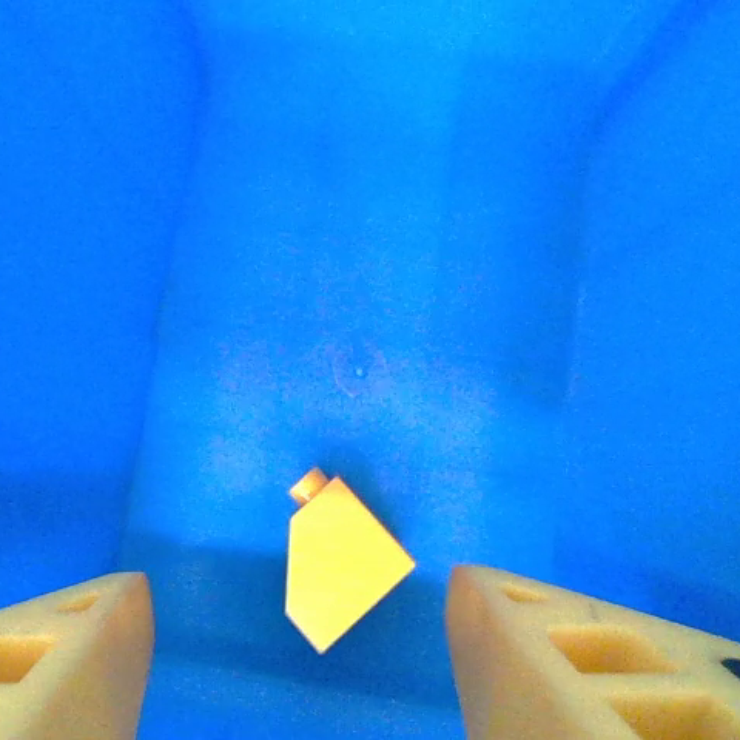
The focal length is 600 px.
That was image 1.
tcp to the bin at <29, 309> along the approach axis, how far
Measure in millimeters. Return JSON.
{"estimate_mm": 37}
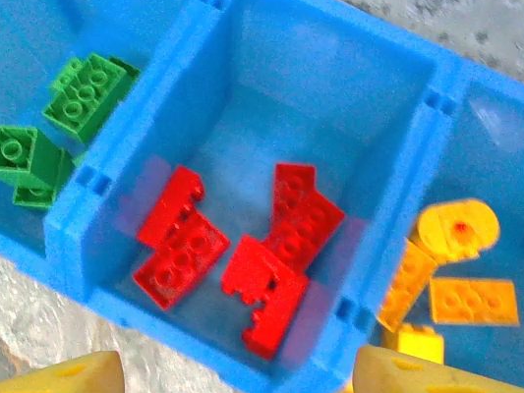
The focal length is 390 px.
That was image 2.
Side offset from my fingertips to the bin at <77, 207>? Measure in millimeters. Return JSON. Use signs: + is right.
{"right_mm": -83}
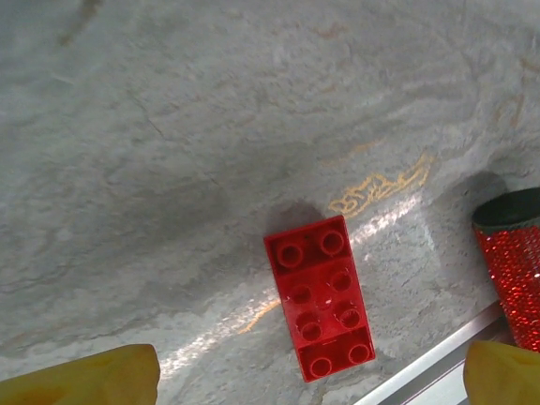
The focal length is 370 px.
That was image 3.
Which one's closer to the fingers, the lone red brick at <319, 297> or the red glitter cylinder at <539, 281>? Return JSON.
{"estimate": "lone red brick"}
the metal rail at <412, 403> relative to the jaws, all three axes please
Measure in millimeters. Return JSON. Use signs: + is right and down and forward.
{"right_mm": 53, "down_mm": 90, "forward_mm": 61}
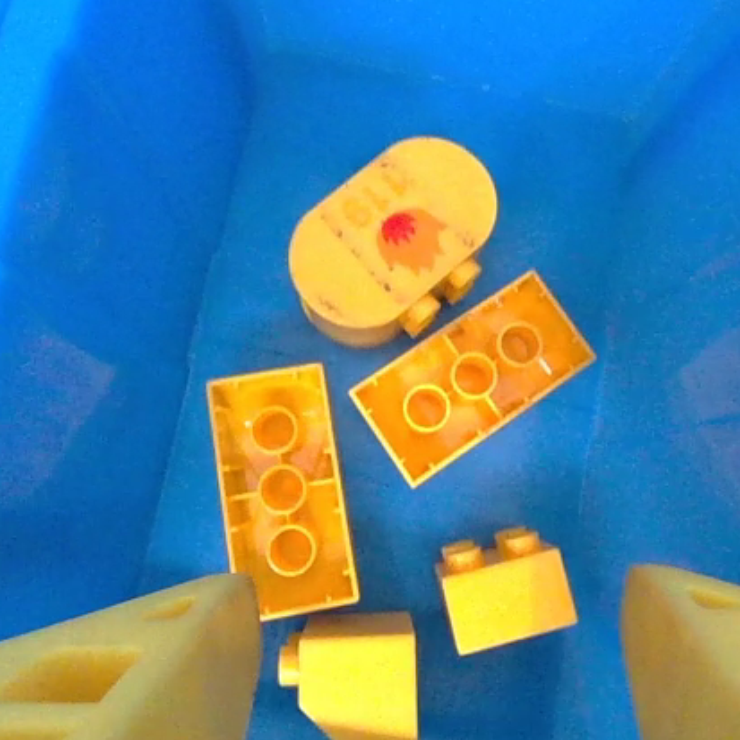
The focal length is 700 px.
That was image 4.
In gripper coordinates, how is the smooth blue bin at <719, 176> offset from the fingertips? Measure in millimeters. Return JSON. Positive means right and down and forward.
{"right_mm": 66, "down_mm": -37, "forward_mm": 94}
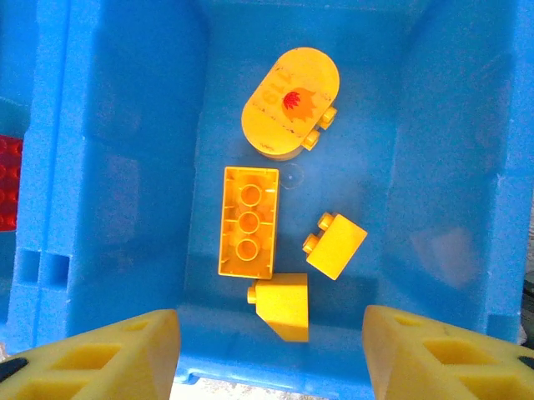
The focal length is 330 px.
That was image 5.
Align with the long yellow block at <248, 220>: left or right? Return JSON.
{"estimate": "left"}
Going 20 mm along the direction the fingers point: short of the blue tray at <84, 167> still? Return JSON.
{"estimate": true}
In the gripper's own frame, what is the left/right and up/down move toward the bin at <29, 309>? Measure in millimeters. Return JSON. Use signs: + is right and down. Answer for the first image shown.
{"right_mm": -50, "down_mm": -34}
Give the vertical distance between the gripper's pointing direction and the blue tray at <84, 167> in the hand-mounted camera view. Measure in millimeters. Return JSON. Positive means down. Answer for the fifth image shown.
{"down_mm": -35}
